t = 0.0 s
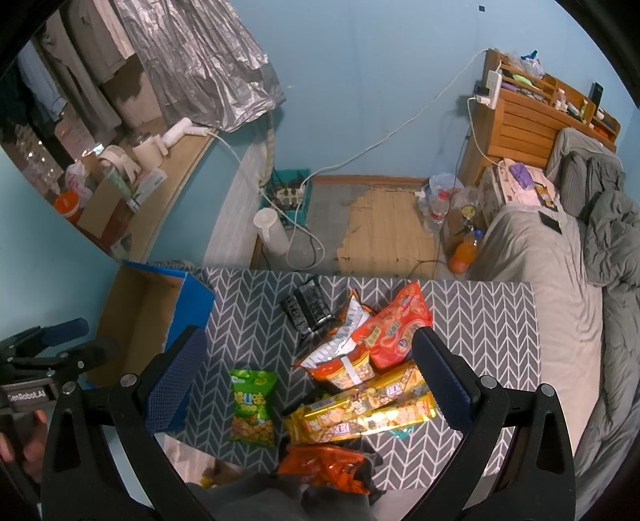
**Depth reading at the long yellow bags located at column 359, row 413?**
About 287 mm

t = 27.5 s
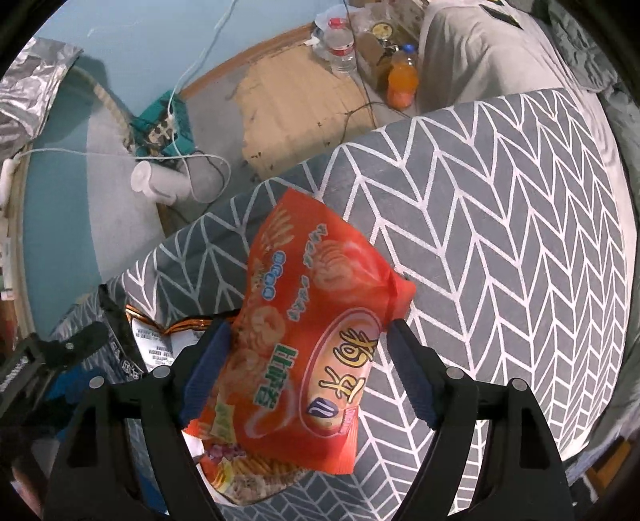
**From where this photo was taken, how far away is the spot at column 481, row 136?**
About 120 mm

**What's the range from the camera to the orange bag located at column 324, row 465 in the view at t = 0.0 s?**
About 247 mm

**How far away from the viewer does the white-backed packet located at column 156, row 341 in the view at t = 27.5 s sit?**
About 113 mm

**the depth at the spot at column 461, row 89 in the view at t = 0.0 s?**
About 803 mm

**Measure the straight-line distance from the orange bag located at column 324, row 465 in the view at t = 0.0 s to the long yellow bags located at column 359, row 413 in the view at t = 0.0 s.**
About 92 mm

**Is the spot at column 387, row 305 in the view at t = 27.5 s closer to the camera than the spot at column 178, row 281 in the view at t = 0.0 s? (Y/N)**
Y

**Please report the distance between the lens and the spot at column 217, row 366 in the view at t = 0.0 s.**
About 413 mm

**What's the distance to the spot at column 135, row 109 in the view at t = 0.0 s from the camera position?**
About 1039 mm

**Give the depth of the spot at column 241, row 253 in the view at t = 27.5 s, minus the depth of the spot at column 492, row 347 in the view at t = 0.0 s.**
-185 mm

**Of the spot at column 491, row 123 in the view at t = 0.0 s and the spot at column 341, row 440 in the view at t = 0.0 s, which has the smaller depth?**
The spot at column 341, row 440 in the view at t = 0.0 s

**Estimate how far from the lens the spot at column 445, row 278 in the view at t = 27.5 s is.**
About 130 mm

